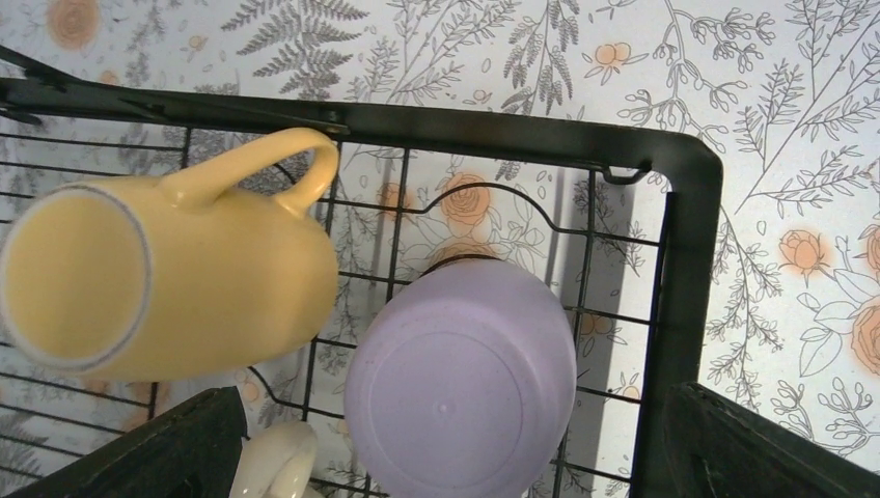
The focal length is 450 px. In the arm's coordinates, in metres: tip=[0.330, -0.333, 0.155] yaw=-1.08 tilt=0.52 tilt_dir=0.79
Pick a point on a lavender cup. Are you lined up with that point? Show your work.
Lavender cup: at (463, 376)
Spot straight below the gripper: (458, 395)
Gap right in the picture ≈ 0.001 m
Gap up in the picture ≈ 0.005 m
Picture right, in the arm's axes = (cos(yaw), sin(yaw)) = (cos(-1.08), sin(-1.08)) = (0.471, -0.882)
Picture up, in the arm's axes = (-sin(yaw), cos(yaw)) = (0.882, 0.471)
Move = gap right × picture right + gap up × picture up = 0.001 × (0.471, -0.882) + 0.005 × (0.882, 0.471) = (0.005, 0.001) m
Target = tip + move = (0.330, -0.333) + (0.005, 0.001) = (0.335, -0.332) m
Length of the move = √(0.005² + 0.001²) = 0.005 m
Lined up (within 0.02 m)? 0.005 < 0.02, so yes
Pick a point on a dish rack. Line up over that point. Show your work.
Dish rack: at (612, 155)
Spot straight below the gripper: (458, 395)
Gap right in the picture ≈ 0.054 m
Gap up in the picture ≈ 0.078 m
Picture right, in the arm's axes = (cos(yaw), sin(yaw)) = (cos(-1.08), sin(-1.08)) = (0.471, -0.882)
Picture up, in the arm's axes = (-sin(yaw), cos(yaw)) = (0.882, 0.471)
Move = gap right × picture right + gap up × picture up = 0.054 × (0.471, -0.882) + 0.078 × (0.882, 0.471) = (0.094, -0.011) m
Target = tip + move = (0.330, -0.333) + (0.094, -0.011) = (0.424, -0.344) m
Length of the move = √(0.094² + (-0.011)²) = 0.095 m
Lined up already (within 0.02 m)? 0.095 ≥ 0.02, so no
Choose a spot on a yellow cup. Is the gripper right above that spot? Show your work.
Yellow cup: at (169, 270)
Spot straight below the gripper: (458, 395)
Gap right in the picture ≈ -0.086 m
Gap up in the picture ≈ 0.031 m
Picture right, in the arm's axes = (cos(yaw), sin(yaw)) = (cos(-1.08), sin(-1.08)) = (0.471, -0.882)
Picture up, in the arm's axes = (-sin(yaw), cos(yaw)) = (0.882, 0.471)
Move = gap right × picture right + gap up × picture up = -0.086 × (0.471, -0.882) + 0.031 × (0.882, 0.471) = (-0.013, 0.090) m
Target = tip + move = (0.330, -0.333) + (-0.013, 0.090) = (0.317, -0.243) m
Length of the move = √((-0.013)² + 0.090²) = 0.091 m
Lined up (within 0.02 m)? 0.091 ≥ 0.02, so no
